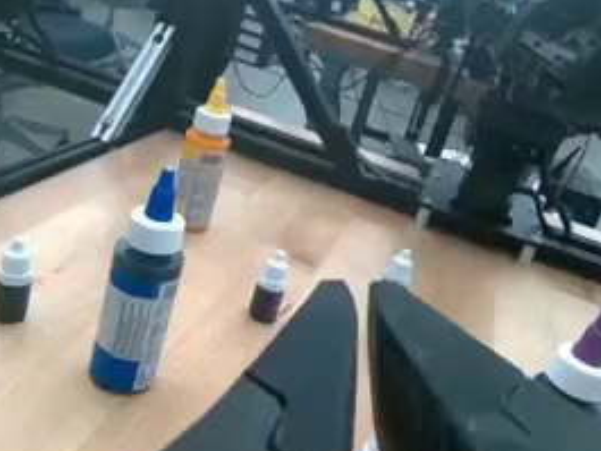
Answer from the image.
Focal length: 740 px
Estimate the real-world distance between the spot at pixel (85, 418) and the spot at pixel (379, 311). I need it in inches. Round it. about 12 inches
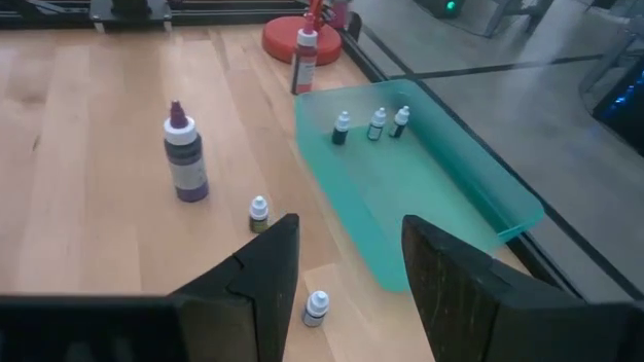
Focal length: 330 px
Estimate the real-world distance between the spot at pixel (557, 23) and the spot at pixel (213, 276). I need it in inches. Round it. about 176 inches
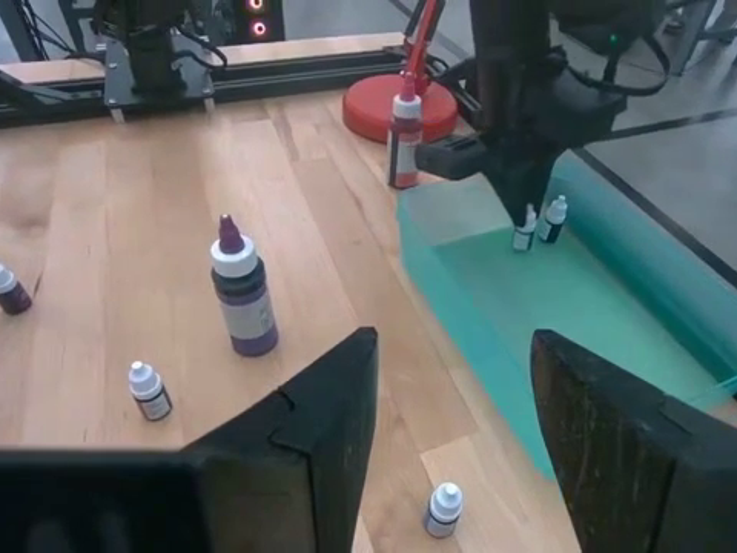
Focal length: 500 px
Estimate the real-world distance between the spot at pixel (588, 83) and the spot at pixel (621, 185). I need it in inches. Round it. about 75 inches
